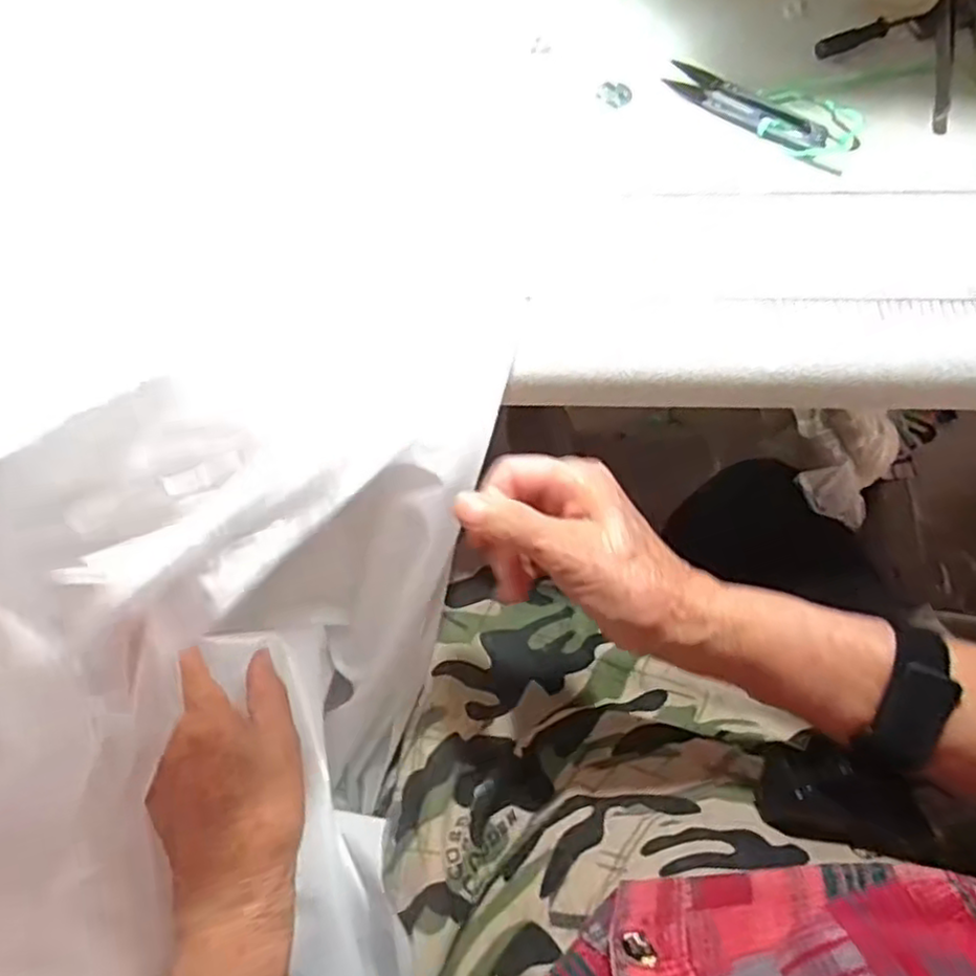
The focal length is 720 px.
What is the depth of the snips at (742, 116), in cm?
39.3
